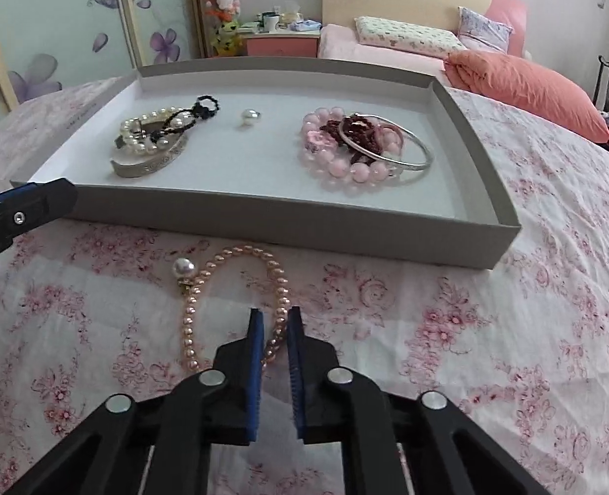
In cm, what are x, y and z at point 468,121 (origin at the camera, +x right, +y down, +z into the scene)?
(12.4, -9.2, 18.9)

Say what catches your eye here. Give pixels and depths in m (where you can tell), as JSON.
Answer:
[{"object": "grey cardboard tray", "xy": [326, 245], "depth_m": 0.148}, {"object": "white pearl bracelet", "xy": [148, 143]}, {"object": "pink pearl necklace", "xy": [227, 296]}, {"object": "loose pearl", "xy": [249, 117], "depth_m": 0.235}, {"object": "silver bangle", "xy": [400, 153]}]

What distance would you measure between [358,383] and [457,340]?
3.02 inches

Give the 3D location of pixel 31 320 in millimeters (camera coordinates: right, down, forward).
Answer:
(-152, 43, 116)

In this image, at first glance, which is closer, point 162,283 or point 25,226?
point 25,226

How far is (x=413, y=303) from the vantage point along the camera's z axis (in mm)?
138

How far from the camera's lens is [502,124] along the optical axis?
0.272 m

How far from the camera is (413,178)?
192 millimetres

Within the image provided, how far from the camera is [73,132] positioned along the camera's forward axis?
20.0 centimetres

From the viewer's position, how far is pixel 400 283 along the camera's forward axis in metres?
0.144

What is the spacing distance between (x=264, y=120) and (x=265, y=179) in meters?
0.077

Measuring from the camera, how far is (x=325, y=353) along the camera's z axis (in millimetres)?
93

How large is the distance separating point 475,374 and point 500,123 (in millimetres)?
289

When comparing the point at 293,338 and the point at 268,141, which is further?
the point at 268,141

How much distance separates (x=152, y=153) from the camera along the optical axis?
0.201 meters

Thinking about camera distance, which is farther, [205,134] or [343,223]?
[205,134]

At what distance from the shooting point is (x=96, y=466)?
0.131ft

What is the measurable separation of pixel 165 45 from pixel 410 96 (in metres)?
1.761
